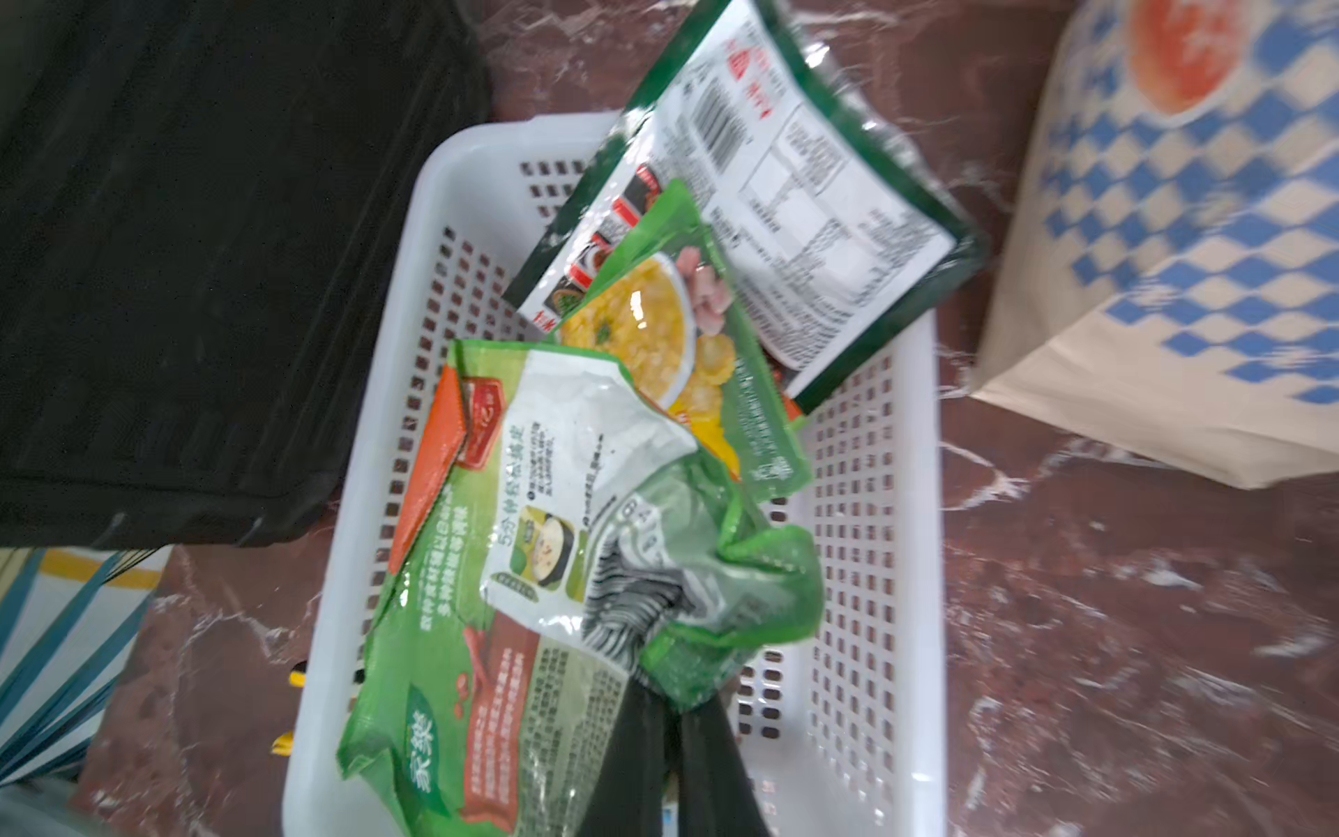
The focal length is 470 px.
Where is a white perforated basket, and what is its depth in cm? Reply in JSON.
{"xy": [839, 710], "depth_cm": 22.6}
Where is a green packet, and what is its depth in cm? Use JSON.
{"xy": [657, 315], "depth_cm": 23.2}
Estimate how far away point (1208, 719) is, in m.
0.249
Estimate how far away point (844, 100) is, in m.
0.165
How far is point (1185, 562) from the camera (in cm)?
26.5
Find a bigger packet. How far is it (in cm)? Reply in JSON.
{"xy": [848, 239], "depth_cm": 18.6}
